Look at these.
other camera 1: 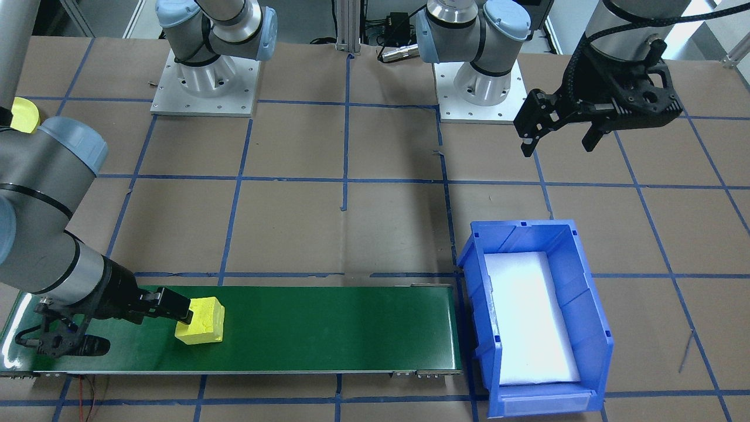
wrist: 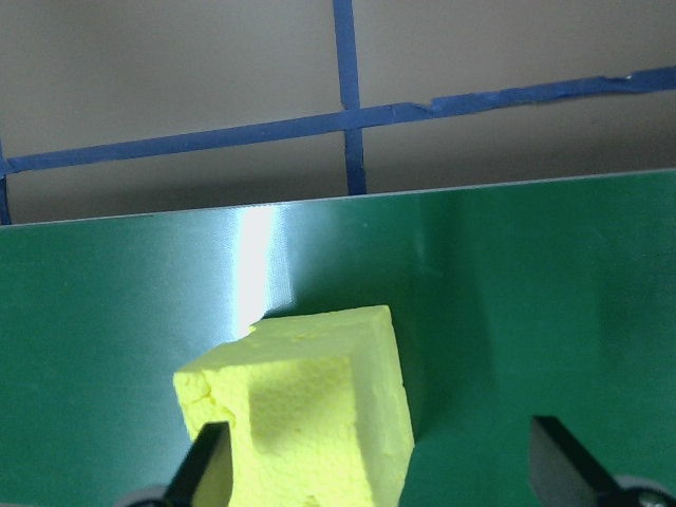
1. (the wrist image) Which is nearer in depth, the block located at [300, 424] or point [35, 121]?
block located at [300, 424]
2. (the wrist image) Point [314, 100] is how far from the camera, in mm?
263
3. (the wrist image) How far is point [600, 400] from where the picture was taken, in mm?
182
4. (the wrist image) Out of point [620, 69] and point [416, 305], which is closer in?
point [416, 305]
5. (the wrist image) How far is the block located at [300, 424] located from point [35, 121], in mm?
279
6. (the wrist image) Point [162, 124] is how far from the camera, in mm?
289
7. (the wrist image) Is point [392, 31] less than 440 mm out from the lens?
Yes
